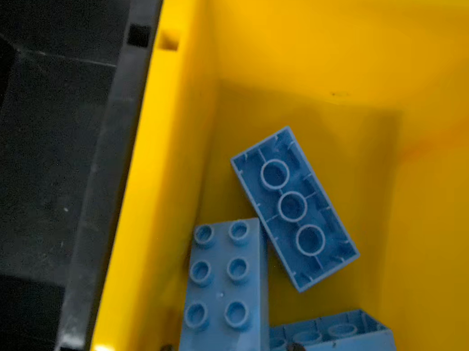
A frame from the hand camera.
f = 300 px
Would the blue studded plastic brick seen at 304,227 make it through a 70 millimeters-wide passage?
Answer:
yep
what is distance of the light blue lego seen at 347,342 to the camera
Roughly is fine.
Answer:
That's 121 millimeters.
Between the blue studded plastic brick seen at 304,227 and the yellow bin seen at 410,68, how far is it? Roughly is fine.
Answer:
About 75 millimeters, straight-line.
